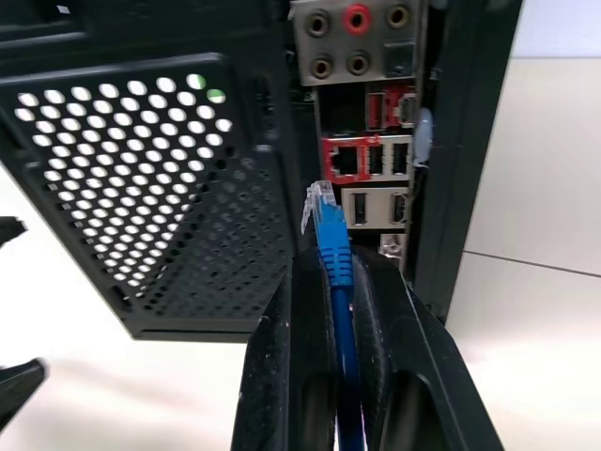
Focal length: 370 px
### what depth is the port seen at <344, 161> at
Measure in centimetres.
13.9 centimeters

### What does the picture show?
A black gripper is holding a blue network cable in front of the ports of a black computer case.

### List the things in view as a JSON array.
["black computer case", "perforated panel", "rear ports", "blue network cable", "clear plug", "black gripper fingers", "white surface"]

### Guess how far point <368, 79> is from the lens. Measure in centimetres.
11.8 centimeters

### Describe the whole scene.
A black gripper holds a blue network cable with a clear plug, pointing it towards the ports on a black computer case. The case has a perforated panel on the left and a column of ports and audio jacks to its right. A pale, white surface surrounds the case.

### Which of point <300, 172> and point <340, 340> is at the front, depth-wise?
Point <340, 340>

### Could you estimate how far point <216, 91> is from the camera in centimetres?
12.3 centimeters

